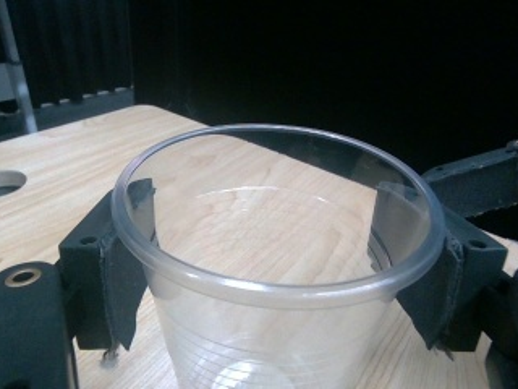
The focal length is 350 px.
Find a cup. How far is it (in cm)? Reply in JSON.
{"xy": [222, 247], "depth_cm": 13.6}
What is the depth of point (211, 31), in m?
1.17
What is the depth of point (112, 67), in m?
2.27
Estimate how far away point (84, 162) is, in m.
0.37
